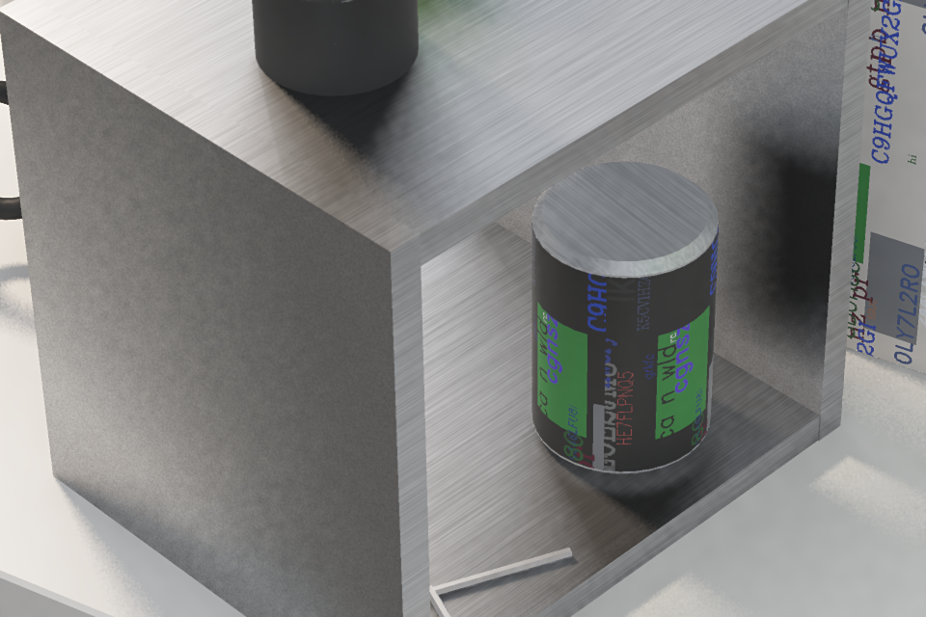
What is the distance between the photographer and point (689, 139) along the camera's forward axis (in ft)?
4.55

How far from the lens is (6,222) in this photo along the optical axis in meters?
1.54

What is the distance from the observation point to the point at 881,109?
1380mm

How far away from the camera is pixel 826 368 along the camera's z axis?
139.3 cm

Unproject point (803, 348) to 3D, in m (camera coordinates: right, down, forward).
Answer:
(0.140, 0.017, 1.396)

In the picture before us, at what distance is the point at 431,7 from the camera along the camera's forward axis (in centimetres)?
125.9

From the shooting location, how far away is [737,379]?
1.43 m

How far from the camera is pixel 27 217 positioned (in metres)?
1.32

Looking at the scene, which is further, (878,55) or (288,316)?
(878,55)

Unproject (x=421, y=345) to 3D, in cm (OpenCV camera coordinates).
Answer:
(-1.5, 1.3, 117.9)

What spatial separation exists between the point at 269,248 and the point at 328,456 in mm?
86

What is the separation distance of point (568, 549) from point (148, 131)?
0.828 feet

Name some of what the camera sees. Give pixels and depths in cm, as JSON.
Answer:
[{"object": "can", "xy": [623, 316], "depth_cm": 132.4}]

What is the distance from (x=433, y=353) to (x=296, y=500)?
19.2 centimetres

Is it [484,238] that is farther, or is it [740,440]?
[484,238]

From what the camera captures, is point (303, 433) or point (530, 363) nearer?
point (303, 433)

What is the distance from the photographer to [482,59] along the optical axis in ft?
4.04

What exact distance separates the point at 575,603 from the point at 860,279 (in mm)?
207
